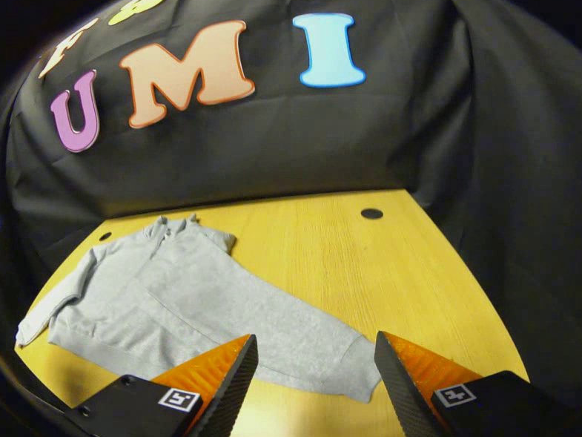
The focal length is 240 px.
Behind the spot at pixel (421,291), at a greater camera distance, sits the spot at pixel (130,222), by 37.1 centimetres.
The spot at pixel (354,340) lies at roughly 26.4 centimetres from the camera.
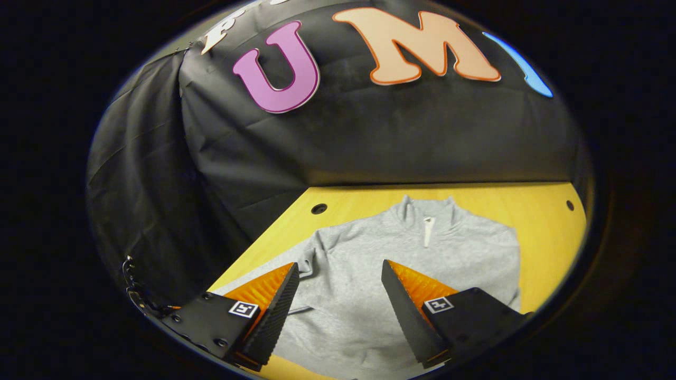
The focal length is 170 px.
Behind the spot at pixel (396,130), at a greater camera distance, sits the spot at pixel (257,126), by 6.5 centimetres.
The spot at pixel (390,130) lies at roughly 37.5 centimetres from the camera.
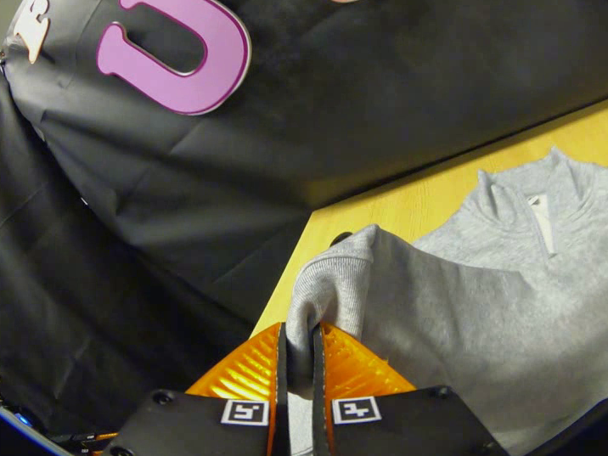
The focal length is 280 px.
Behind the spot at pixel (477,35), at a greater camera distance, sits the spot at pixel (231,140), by 21.0 centimetres.
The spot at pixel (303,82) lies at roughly 33.8 centimetres from the camera.
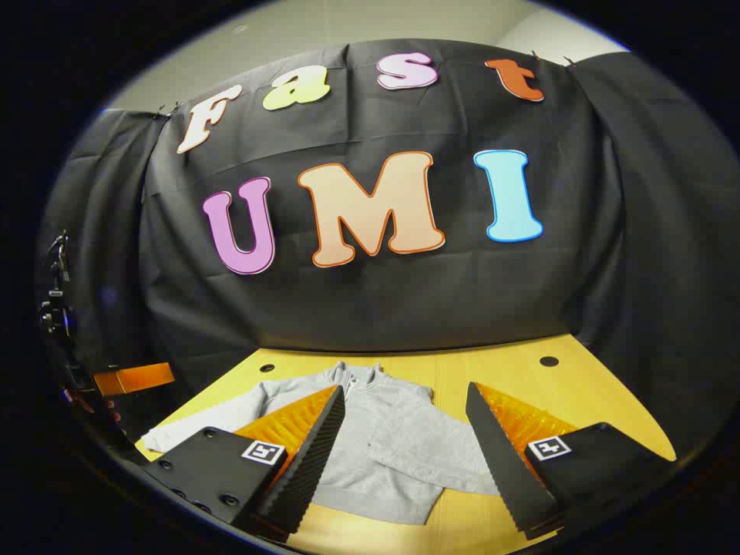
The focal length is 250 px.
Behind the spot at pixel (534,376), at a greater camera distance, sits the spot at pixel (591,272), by 8.9 centimetres.
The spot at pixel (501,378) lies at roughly 48.6 centimetres from the camera.
